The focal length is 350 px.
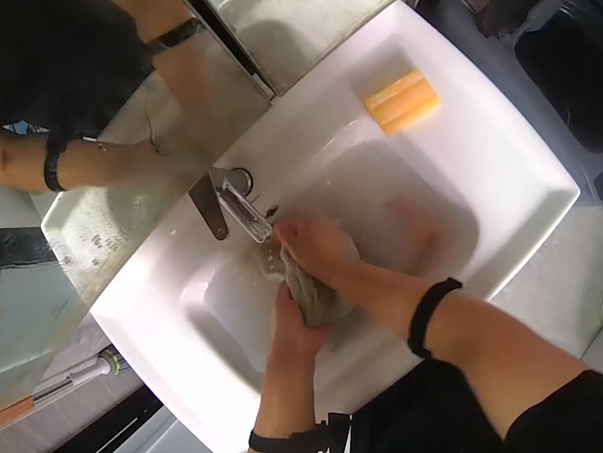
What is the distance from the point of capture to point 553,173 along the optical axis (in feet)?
1.472

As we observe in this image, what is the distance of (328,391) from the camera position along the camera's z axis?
1.817 feet

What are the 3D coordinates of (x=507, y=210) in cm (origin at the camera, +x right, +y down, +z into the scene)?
(31.4, -2.1, 47.3)

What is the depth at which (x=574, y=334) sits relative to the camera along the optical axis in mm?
1192

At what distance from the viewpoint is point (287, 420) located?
1.279ft

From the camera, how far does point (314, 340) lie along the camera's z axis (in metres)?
0.462

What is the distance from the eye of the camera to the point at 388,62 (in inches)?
20.38

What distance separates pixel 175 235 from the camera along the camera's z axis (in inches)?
23.02

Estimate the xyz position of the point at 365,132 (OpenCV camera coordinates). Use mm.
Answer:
(108, -159, 580)

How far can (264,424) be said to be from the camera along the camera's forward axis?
39.2 cm

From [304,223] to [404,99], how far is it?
243mm

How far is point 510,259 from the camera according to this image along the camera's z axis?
0.485 meters

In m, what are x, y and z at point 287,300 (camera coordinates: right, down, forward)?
(-0.019, 0.100, 0.471)
